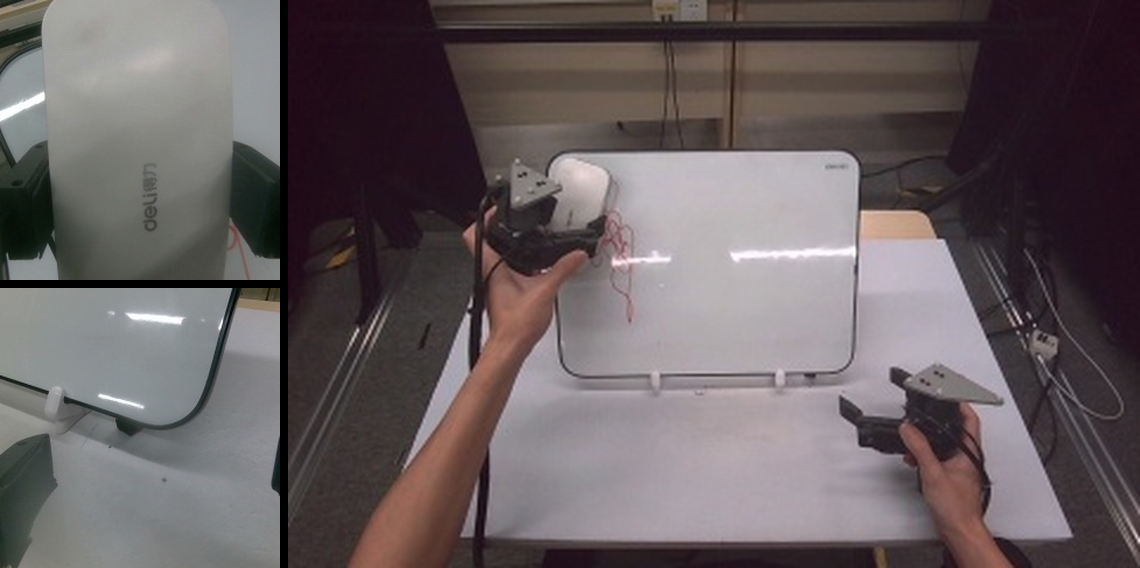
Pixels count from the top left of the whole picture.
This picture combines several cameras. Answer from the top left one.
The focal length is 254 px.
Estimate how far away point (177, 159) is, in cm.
8.0
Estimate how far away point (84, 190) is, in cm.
8.0
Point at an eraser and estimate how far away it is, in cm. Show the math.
Position in the image: (135, 140)
Opposite edges: (48, 140), (232, 140)
Size in the image = 232 − 48 = 184 px
Real size ≈ 5.9 cm
Depth = focal length × real size / size in the image = 254 × 5.9 / 184 = 8.1 cm
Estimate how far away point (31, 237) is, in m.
0.071
